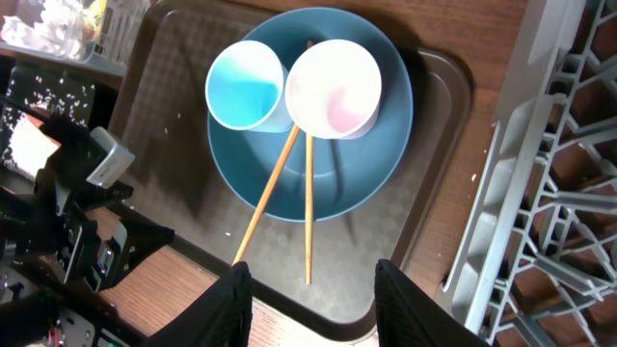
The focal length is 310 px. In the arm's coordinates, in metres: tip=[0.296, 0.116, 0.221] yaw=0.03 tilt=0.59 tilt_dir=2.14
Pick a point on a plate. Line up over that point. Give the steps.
Plate: pixel (357, 163)
Spot straight below the gripper: (380, 223)
Error right in the picture: about -0.021 m
Error up in the picture: about 0.059 m
Picture right, in the arm's axes = (cos(yaw), sin(yaw)) = (cos(0.03), sin(0.03)) = (1.000, 0.030)
Picture up, in the arm's axes = (-sin(yaw), cos(yaw)) = (-0.030, 1.000)
Move = error right * picture right + error up * picture up = -0.021 * (1.000, 0.030) + 0.059 * (-0.030, 1.000) = (-0.023, 0.058) m
New position = tip + move = (0.296, 0.116) + (-0.023, 0.058) = (0.273, 0.174) m
Length of the move = sqrt((-0.023)^2 + 0.058^2) = 0.062 m
Lined up to begin with (within 0.02 m)? 0.062 >= 0.02, so no
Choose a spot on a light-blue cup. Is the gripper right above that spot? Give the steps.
Light-blue cup: pixel (247, 73)
Spot straight below the gripper: (380, 223)
Error right in the picture: about -0.115 m
Error up in the picture: about 0.141 m
Picture right, in the arm's axes = (cos(yaw), sin(yaw)) = (cos(0.03), sin(0.03)) = (1.000, 0.030)
Picture up, in the arm's axes = (-sin(yaw), cos(yaw)) = (-0.030, 1.000)
Move = error right * picture right + error up * picture up = -0.115 * (1.000, 0.030) + 0.141 * (-0.030, 1.000) = (-0.119, 0.138) m
New position = tip + move = (0.296, 0.116) + (-0.119, 0.138) = (0.177, 0.254) m
Length of the move = sqrt((-0.119)^2 + 0.138^2) = 0.182 m
Lined up (within 0.02 m)? 0.182 >= 0.02, so no
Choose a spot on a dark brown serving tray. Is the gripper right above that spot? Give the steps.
Dark brown serving tray: pixel (183, 197)
Spot straight below the gripper: (380, 223)
Error right in the picture: about -0.238 m
Error up in the picture: about 0.023 m
Picture right, in the arm's axes = (cos(yaw), sin(yaw)) = (cos(0.03), sin(0.03)) = (1.000, 0.030)
Picture up, in the arm's axes = (-sin(yaw), cos(yaw)) = (-0.030, 1.000)
Move = error right * picture right + error up * picture up = -0.238 * (1.000, 0.030) + 0.023 * (-0.030, 1.000) = (-0.239, 0.016) m
New position = tip + move = (0.296, 0.116) + (-0.239, 0.016) = (0.057, 0.132) m
Length of the move = sqrt((-0.239)^2 + 0.016^2) = 0.240 m
Lined up (within 0.02 m)? 0.240 >= 0.02, so no
